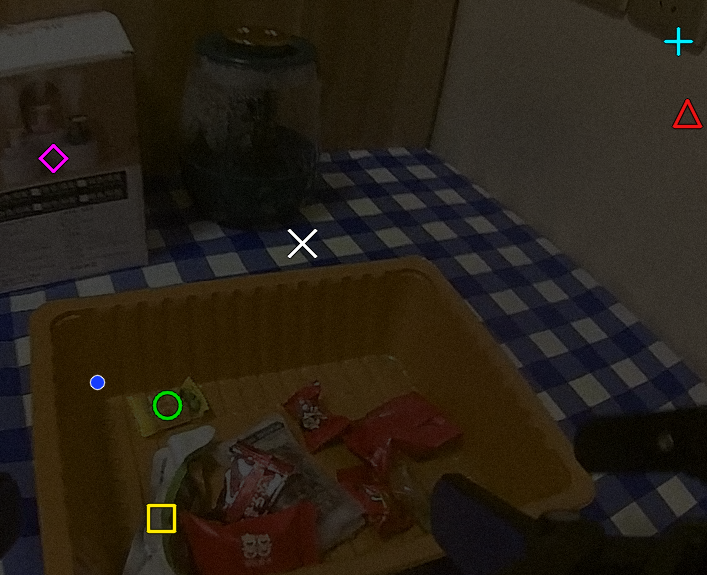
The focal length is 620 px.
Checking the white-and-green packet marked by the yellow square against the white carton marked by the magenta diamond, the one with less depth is the white-and-green packet.
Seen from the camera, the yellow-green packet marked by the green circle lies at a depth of 0.37 m.
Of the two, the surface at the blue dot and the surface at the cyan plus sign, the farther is the surface at the cyan plus sign.
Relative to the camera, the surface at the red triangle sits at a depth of 0.47 m.
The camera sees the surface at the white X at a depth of 0.55 m.
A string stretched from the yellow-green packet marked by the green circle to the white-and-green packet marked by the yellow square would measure 0.10 m.
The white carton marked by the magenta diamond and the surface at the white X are 0.23 m apart.
